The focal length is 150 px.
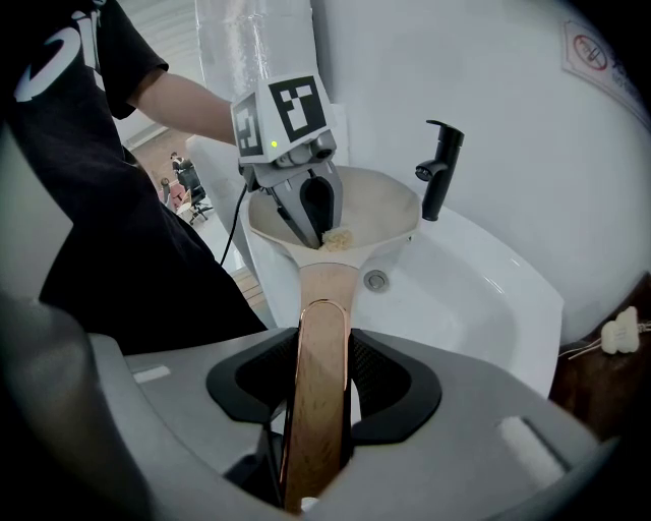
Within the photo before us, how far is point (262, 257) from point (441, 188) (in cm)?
34.4

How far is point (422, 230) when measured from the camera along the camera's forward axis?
269 millimetres

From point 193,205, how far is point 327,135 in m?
2.97

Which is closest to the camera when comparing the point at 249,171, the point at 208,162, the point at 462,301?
the point at 249,171

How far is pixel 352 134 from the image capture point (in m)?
0.45

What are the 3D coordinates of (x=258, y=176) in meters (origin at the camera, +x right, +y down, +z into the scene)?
(-0.067, -0.079, 0.137)

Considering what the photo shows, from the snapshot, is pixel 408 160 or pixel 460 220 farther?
pixel 408 160

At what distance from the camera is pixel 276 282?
8.39 inches

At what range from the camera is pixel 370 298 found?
202 mm

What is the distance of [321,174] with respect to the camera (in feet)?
0.59

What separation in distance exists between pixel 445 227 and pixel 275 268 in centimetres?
33.3

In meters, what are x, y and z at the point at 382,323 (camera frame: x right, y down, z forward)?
(0.073, 0.085, 0.180)

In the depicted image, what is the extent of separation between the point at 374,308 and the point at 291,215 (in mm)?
158

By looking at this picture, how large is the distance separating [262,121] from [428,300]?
27.2cm

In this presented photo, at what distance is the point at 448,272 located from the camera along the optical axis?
20.8 cm

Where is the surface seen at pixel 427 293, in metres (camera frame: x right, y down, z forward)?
(0.147, 0.054, 0.194)

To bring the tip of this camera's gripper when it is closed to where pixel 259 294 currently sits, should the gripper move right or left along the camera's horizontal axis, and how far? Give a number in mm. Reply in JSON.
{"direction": "left", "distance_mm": 514}

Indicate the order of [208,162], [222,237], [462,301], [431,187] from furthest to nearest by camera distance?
1. [222,237]
2. [208,162]
3. [431,187]
4. [462,301]

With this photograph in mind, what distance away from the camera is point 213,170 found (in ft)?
1.11

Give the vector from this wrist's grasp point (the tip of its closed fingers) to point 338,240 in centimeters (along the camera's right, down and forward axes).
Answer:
(2.2, -7.1, 7.6)

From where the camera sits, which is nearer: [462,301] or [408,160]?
[462,301]

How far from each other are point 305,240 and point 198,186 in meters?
2.83

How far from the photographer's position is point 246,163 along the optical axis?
0.13 meters

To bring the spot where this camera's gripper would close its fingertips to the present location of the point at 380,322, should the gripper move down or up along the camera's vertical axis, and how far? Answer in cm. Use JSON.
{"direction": "down", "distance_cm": 3.1}

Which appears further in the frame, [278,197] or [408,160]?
[408,160]

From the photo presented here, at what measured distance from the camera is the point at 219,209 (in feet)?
1.34

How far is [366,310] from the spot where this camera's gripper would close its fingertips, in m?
0.11
